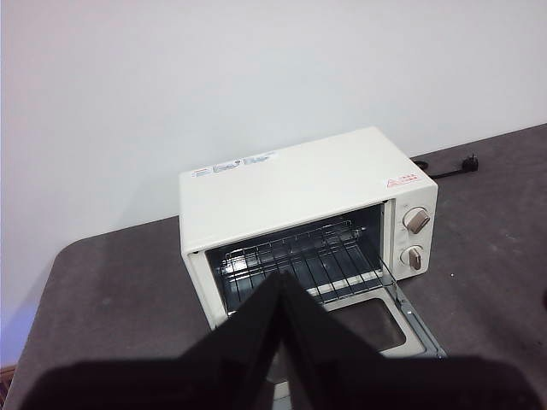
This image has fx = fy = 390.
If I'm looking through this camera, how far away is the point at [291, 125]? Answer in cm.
Approximately 86.3 centimetres
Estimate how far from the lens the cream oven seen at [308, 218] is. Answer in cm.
Approximately 51.7 centimetres
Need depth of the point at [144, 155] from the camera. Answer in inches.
Approximately 32.5 inches
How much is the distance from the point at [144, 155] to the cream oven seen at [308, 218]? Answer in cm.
Approximately 46.5 centimetres
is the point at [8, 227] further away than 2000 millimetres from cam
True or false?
False
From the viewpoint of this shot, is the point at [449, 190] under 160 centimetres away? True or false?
True
